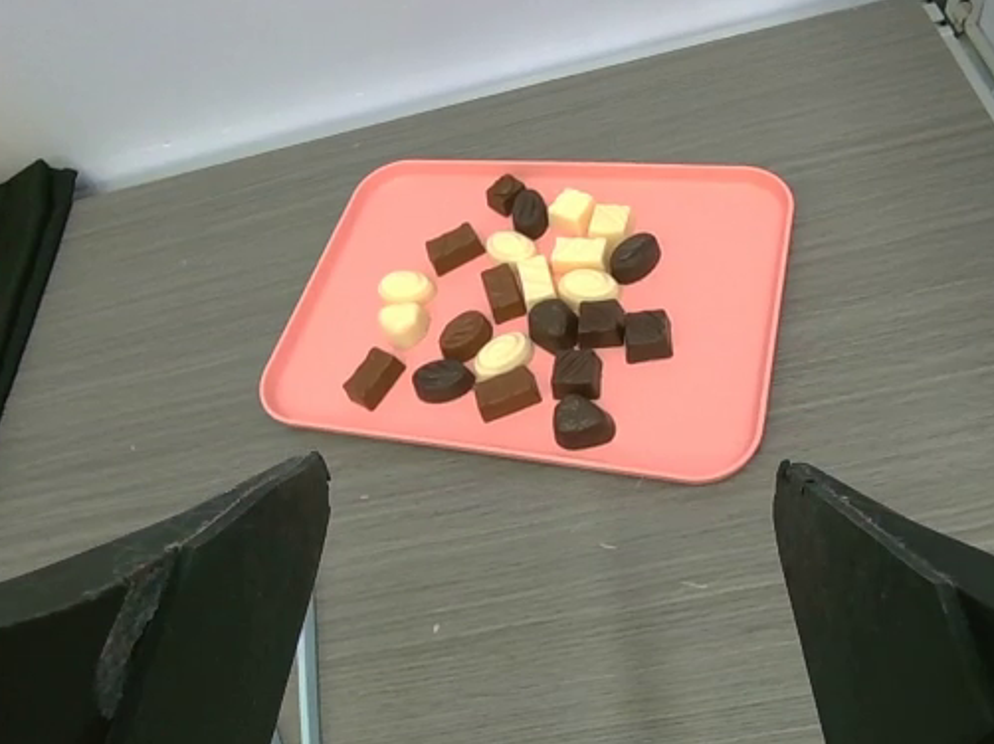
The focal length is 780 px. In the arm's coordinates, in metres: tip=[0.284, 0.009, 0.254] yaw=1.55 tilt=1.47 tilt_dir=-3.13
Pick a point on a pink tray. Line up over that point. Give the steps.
Pink tray: at (690, 412)
Spot straight below the gripper: (674, 719)
Gap right in the picture ≈ 0.020 m
Gap up in the picture ≈ 0.153 m
Picture right, in the arm's axes = (cos(yaw), sin(yaw)) = (cos(1.55), sin(1.55)) = (0.021, 1.000)
Picture up, in the arm's axes = (-sin(yaw), cos(yaw)) = (-1.000, 0.021)
Move = gap right · picture right + gap up · picture up = 0.020 · (0.021, 1.000) + 0.153 · (-1.000, 0.021) = (-0.153, 0.023) m
New position = tip + move = (0.284, 0.009) + (-0.153, 0.023) = (0.131, 0.032) m
Length of the move = √((-0.153)² + 0.023²) = 0.155 m
Lined up before moving (within 0.02 m)? 0.155 ≥ 0.02, so no
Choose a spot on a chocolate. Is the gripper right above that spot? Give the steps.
Chocolate: at (383, 369)
Spot straight below the gripper: (674, 719)
Gap right in the picture ≈ -0.156 m
Gap up in the picture ≈ 0.196 m
Picture right, in the arm's axes = (cos(yaw), sin(yaw)) = (cos(1.55), sin(1.55)) = (0.021, 1.000)
Picture up, in the arm's axes = (-sin(yaw), cos(yaw)) = (-1.000, 0.021)
Move = gap right · picture right + gap up · picture up = -0.156 · (0.021, 1.000) + 0.196 · (-1.000, 0.021) = (-0.199, -0.152) m
New position = tip + move = (0.284, 0.009) + (-0.199, -0.152) = (0.085, -0.143) m
Length of the move = √((-0.199)² + (-0.152)²) = 0.250 m
Lined up (within 0.02 m)? 0.250 ≥ 0.02, so no
